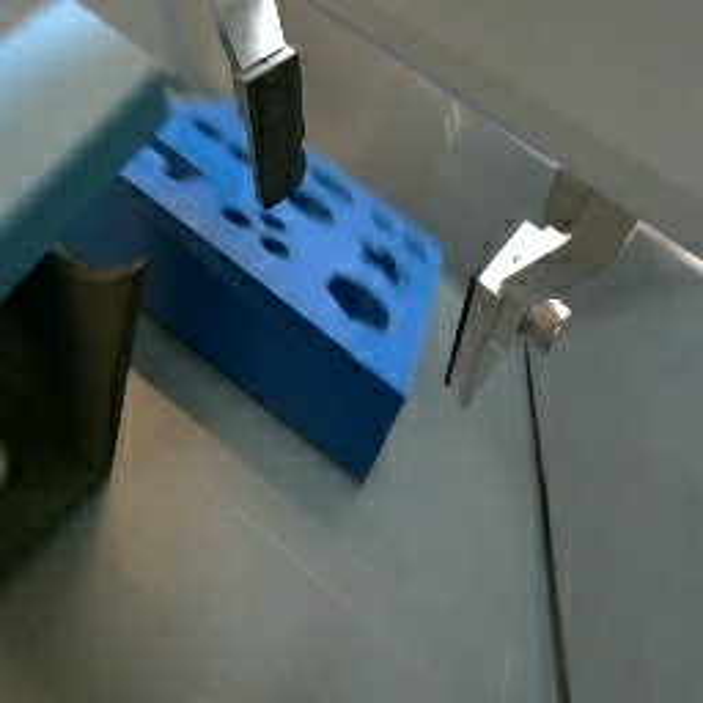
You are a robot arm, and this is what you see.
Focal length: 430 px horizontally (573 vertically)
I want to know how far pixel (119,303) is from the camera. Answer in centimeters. That's 13.7 cm.
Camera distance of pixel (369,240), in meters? Approximately 0.334 m.
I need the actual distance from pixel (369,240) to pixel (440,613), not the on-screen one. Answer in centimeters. Somewhere around 20.7 cm.
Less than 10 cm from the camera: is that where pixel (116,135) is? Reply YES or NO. NO.
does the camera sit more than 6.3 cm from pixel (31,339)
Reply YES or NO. YES.
